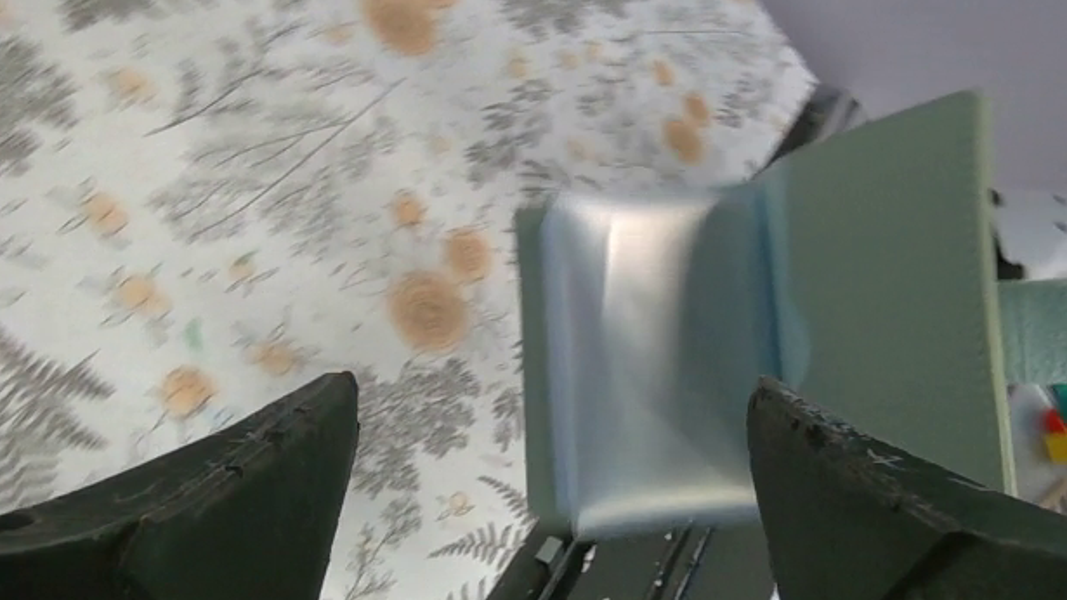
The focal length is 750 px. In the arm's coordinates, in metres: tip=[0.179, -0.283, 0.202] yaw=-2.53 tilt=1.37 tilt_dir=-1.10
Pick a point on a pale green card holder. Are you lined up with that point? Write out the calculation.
Pale green card holder: at (805, 278)
Where the gripper would land, going straight down: (264, 519)
Error right in the picture ≈ 0.062 m
Error up in the picture ≈ 0.036 m
Picture right, in the arm's axes = (cos(yaw), sin(yaw)) = (cos(-2.53), sin(-2.53)) = (-0.819, -0.574)
Picture up, in the arm's axes = (-sin(yaw), cos(yaw)) = (0.574, -0.819)
Move = error right * picture right + error up * picture up = 0.062 * (-0.819, -0.574) + 0.036 * (0.574, -0.819) = (-0.030, -0.065) m
New position = tip + move = (0.179, -0.283) + (-0.030, -0.065) = (0.149, -0.348) m
Length of the move = sqrt((-0.030)^2 + (-0.065)^2) = 0.072 m
Lined up (within 0.02 m)? 0.072 >= 0.02, so no
